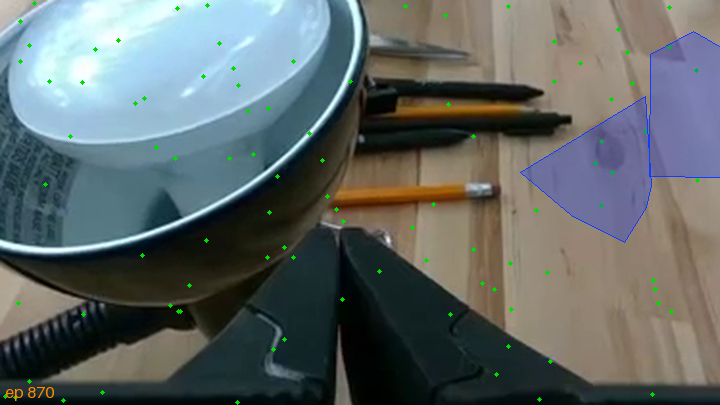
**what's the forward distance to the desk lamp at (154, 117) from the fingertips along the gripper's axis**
Roughly 50 mm.

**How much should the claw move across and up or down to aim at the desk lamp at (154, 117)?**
Jog 44 mm left and 11 mm up.

